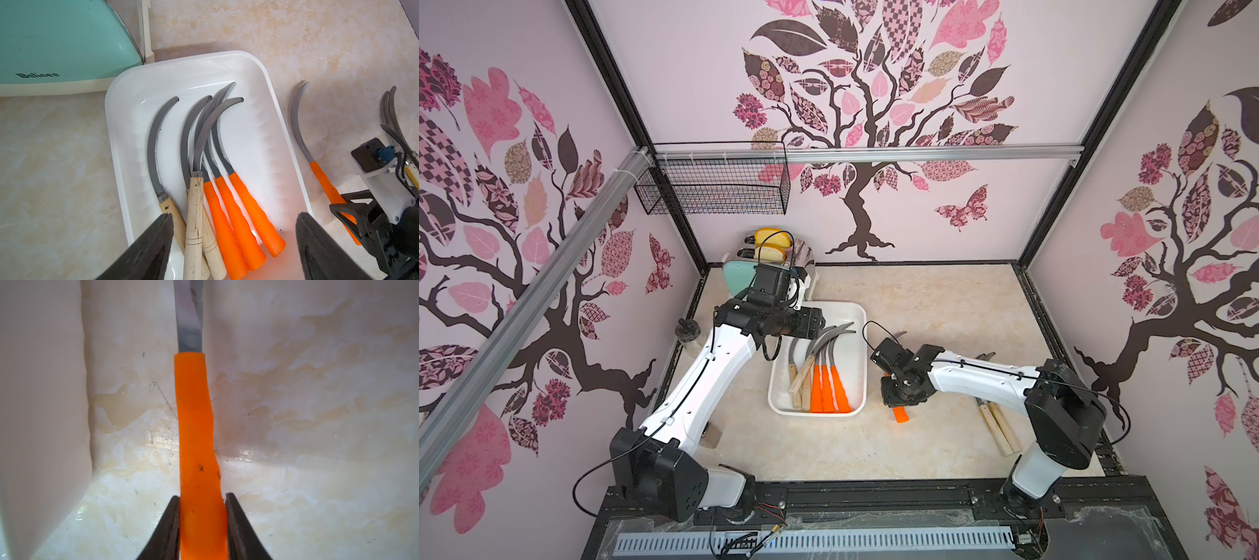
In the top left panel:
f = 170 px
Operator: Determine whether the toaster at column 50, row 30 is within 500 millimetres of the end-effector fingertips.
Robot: Yes
